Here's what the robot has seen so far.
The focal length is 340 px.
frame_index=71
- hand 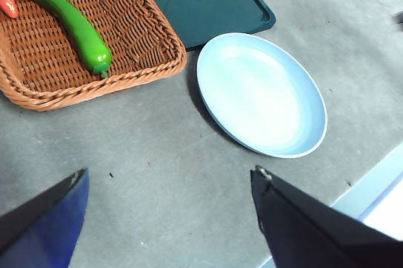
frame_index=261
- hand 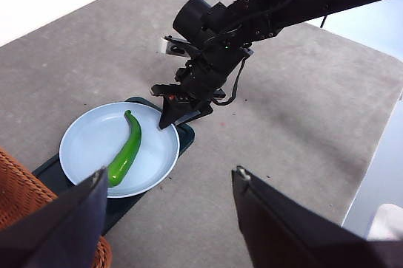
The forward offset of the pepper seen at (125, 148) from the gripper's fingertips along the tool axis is 0.398m.
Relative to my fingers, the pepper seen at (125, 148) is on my left.
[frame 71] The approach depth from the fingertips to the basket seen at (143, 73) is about 0.214m.
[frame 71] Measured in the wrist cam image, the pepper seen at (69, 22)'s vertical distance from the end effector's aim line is 0.033m up.
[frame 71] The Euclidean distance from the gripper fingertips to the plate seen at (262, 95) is 0.369m.
